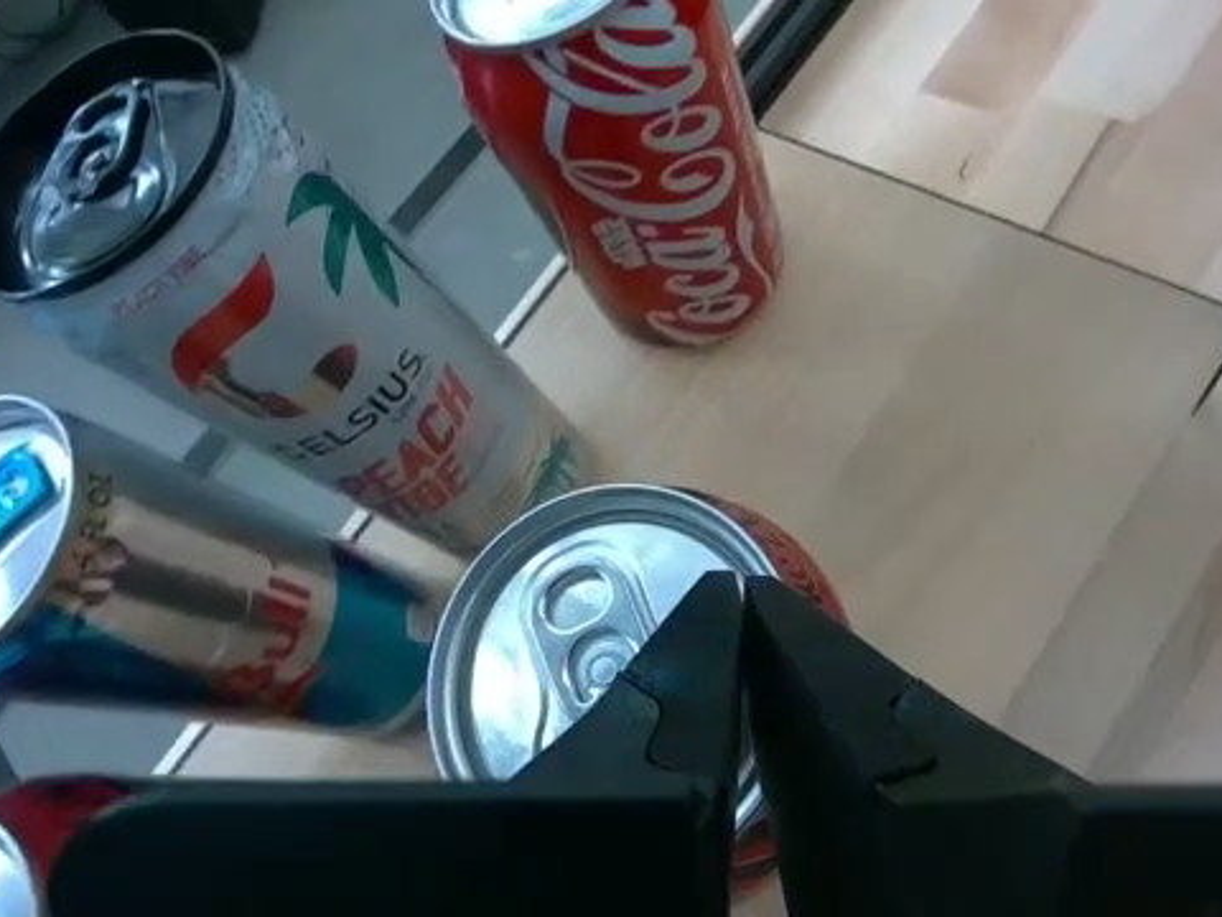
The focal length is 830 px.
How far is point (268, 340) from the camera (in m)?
0.141
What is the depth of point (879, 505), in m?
0.234
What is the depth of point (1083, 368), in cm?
23.2
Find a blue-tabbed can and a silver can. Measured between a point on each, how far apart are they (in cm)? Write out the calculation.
Blue-tabbed can: at (67, 574), depth ≈ 13.5 cm
Silver can: at (164, 220), depth ≈ 12.2 cm
Offset in the image plane ≈ 5.9 cm
Depth offset = 13.5 - 12.2 = 1.3 cm
Total distance = √(offset in the image plane² + depth offset²) = √(5.9² + 1.3²) = 6.0 cm
